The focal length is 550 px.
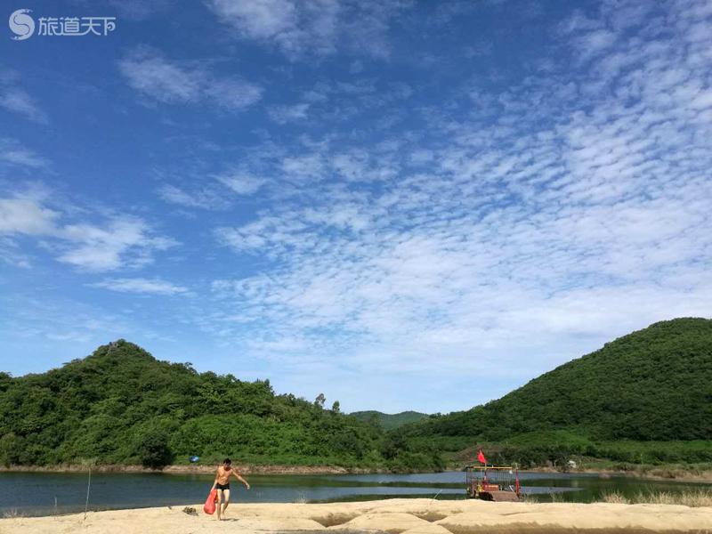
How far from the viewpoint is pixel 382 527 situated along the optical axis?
23.6 meters

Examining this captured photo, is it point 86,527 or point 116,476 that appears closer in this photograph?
point 86,527

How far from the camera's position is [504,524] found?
2481 cm

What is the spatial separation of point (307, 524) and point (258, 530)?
3.86m

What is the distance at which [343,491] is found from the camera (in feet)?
190

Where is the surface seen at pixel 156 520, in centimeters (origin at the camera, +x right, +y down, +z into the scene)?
(-885, 1121, 2419)

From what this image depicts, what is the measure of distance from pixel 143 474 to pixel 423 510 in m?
61.9

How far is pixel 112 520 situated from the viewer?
946 inches

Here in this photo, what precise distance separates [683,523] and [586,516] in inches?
158

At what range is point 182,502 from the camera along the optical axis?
137 ft

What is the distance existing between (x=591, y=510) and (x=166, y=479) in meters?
58.8

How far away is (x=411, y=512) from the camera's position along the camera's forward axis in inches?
1213

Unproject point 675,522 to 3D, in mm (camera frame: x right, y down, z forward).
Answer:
(14378, 11530, 24609)

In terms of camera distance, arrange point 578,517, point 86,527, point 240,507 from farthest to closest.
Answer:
1. point 240,507
2. point 578,517
3. point 86,527

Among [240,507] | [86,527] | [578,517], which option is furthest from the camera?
[240,507]

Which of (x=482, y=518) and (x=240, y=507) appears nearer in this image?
(x=482, y=518)

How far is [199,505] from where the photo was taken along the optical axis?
35438 mm

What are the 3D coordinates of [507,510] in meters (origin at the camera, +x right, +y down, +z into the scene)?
(7.84, 12.58, 28.22)

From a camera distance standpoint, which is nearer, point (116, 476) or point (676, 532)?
point (676, 532)

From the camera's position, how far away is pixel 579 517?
25.6 meters

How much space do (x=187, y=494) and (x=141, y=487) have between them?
35.8 ft

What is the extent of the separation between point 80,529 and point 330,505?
1530 cm

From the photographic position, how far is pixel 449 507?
1293 inches
